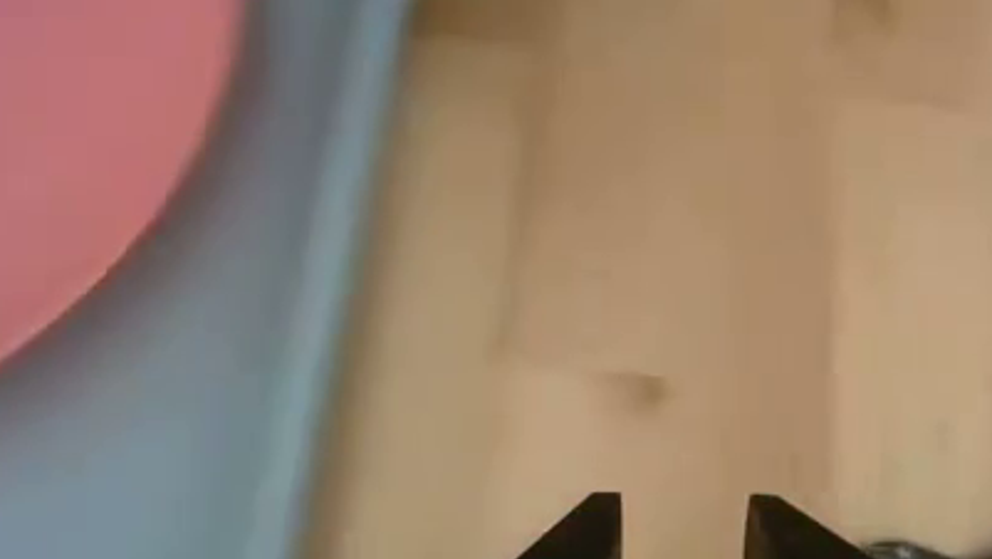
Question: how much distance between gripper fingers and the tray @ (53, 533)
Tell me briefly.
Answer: The tray is 177 mm away.

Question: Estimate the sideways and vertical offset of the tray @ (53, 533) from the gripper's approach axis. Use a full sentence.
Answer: Move the gripper 151 mm to the left and 47 mm down.

